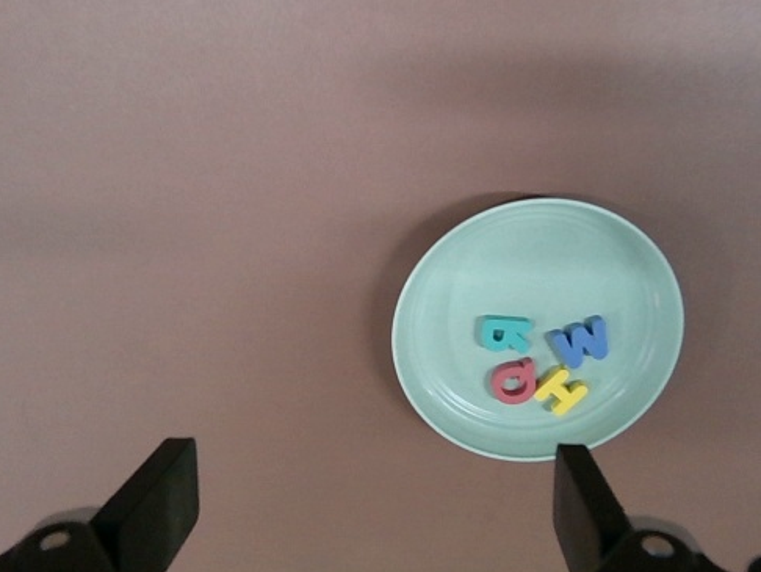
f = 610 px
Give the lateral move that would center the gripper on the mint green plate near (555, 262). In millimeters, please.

107 to the right

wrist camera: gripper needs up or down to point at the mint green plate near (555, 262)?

up

